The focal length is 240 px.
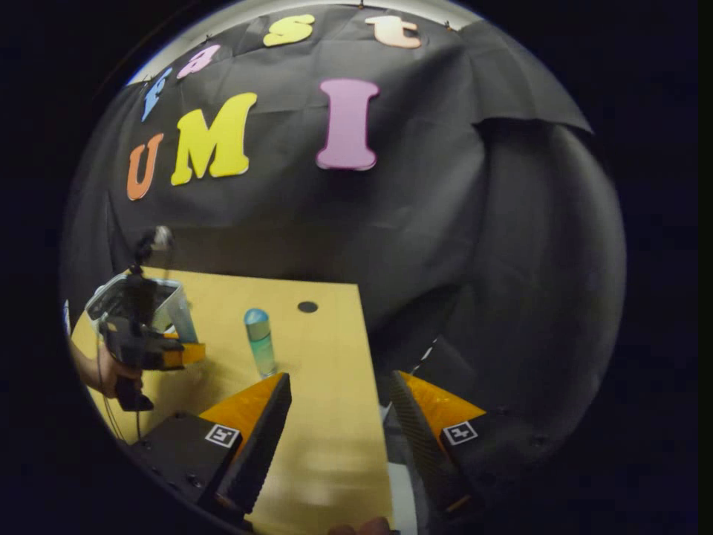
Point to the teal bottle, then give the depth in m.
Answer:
(259, 343), 0.325 m

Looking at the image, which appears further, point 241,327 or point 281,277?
point 281,277

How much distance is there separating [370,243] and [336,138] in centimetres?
38.0

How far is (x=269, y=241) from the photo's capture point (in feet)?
2.38

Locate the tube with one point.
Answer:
(184, 322)

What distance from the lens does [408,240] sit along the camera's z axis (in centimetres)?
77.0

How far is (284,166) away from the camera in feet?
2.10

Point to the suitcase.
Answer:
(114, 299)

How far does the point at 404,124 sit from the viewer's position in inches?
24.34

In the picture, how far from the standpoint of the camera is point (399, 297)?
852mm

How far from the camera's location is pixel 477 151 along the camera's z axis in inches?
26.22

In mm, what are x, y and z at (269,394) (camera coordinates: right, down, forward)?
(-45, 76, 106)

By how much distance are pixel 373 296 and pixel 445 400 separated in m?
0.74

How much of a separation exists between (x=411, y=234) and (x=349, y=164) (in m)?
0.31

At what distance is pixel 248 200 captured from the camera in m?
0.67

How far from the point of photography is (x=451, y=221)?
75.8 centimetres

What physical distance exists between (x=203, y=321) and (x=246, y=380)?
9.78 inches

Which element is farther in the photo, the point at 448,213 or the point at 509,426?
the point at 448,213

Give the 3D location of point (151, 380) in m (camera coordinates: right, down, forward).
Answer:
(-0.393, 0.235, 0.289)

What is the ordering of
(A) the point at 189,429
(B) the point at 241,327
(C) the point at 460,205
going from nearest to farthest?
1. (A) the point at 189,429
2. (B) the point at 241,327
3. (C) the point at 460,205

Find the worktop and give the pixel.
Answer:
(327, 349)
